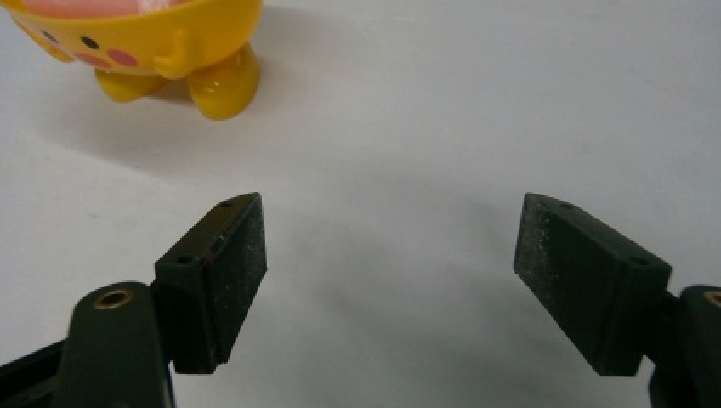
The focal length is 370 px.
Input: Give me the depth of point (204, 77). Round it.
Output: 16 centimeters
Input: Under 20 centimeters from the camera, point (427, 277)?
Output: yes
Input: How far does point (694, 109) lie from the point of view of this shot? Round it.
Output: 14 centimeters
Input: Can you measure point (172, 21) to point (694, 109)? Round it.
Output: 19 centimeters
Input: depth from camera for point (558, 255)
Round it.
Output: 8 centimeters
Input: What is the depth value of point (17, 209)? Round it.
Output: 17 centimeters
